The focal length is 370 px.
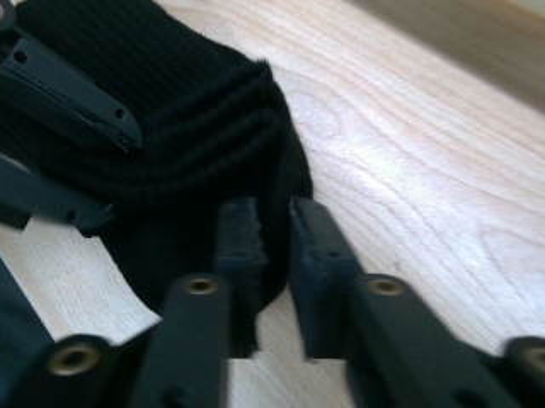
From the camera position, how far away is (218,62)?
0.117 m

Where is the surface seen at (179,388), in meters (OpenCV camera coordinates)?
(-0.011, 0.022, 0.043)

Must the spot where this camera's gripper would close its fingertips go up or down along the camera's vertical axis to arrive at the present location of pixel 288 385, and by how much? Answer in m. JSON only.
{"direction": "down", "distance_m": 0.051}

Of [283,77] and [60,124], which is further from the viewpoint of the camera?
[283,77]

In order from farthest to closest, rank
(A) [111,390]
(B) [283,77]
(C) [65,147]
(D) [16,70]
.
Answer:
1. (B) [283,77]
2. (C) [65,147]
3. (D) [16,70]
4. (A) [111,390]

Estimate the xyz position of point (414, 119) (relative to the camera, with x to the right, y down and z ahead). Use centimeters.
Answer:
(4.6, -2.8, 12.6)

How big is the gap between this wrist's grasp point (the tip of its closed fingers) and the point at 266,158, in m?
0.021

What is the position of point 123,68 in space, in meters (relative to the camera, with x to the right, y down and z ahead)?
(-0.048, -0.043, 0.114)

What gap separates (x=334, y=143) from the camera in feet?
0.427

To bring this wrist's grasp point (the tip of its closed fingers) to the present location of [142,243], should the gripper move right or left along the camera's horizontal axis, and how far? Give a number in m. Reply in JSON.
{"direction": "left", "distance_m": 0.037}

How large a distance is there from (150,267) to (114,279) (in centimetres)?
4.1

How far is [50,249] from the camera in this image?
14.7 cm

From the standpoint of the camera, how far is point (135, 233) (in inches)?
4.26

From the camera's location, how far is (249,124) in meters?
0.105

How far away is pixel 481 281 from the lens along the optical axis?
0.370ft

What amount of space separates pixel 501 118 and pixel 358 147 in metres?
0.043

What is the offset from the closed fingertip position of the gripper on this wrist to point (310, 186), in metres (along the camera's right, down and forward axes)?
(0.014, -0.012, 0.014)

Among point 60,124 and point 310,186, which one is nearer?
point 60,124

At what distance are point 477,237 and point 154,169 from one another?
0.097m

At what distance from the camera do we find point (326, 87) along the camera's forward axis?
135 millimetres

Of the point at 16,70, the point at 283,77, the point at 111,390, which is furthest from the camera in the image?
the point at 283,77

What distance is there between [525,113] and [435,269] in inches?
2.17

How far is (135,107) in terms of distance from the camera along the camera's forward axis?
4.45 inches

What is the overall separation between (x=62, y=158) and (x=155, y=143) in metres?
0.032

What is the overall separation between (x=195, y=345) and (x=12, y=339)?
20.1cm

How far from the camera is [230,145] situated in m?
0.104
